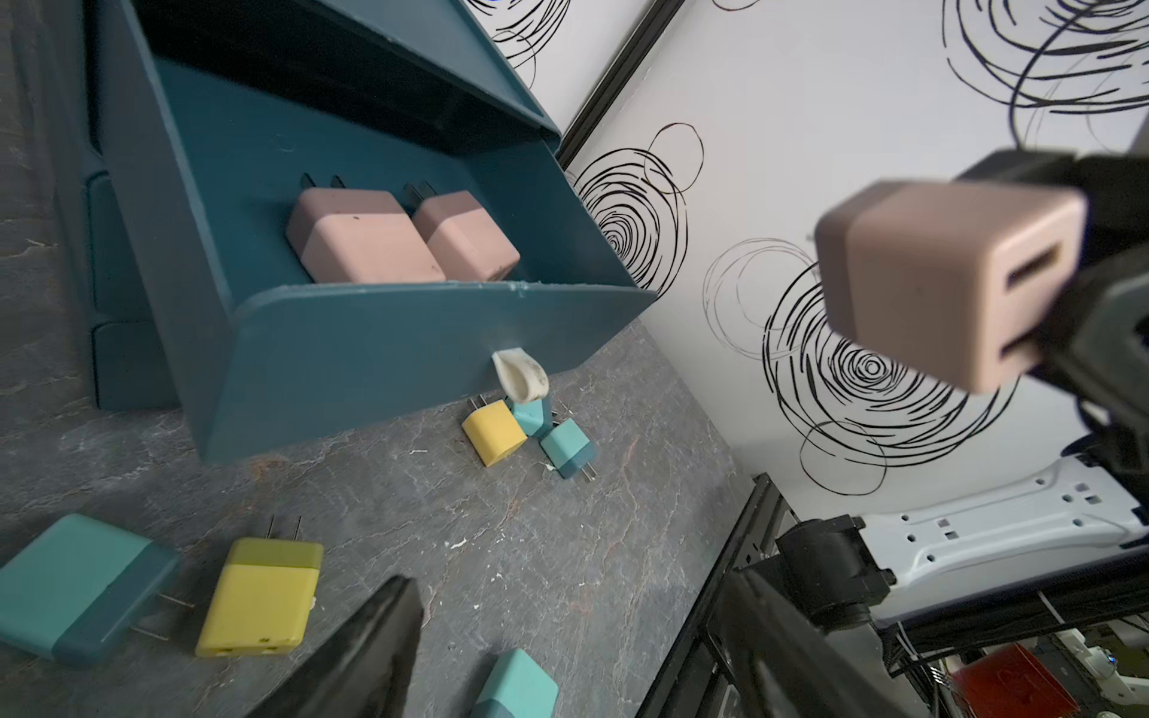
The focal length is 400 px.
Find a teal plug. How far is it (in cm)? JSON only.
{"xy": [520, 691], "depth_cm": 24.4}
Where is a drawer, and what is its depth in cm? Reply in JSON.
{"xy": [297, 360], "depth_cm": 9.0}
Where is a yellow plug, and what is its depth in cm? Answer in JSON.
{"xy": [265, 589], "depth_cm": 19.6}
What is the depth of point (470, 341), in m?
0.133
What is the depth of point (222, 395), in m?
0.086
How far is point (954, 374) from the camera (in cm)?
9.8
